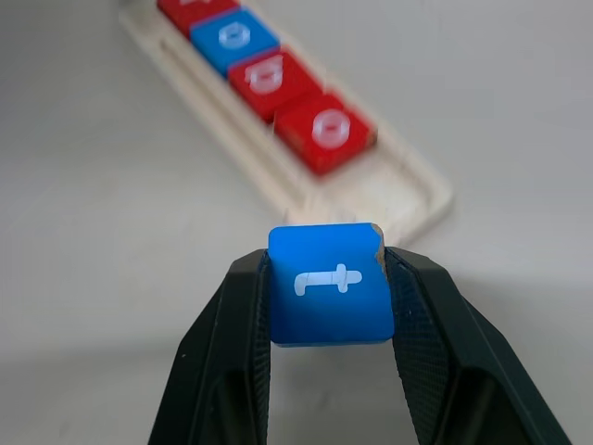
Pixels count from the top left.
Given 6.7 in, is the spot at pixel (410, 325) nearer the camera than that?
Yes.
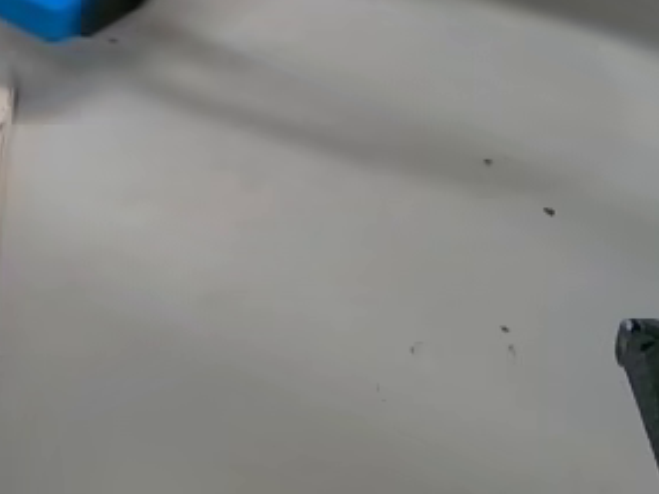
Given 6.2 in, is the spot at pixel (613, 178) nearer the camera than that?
No.
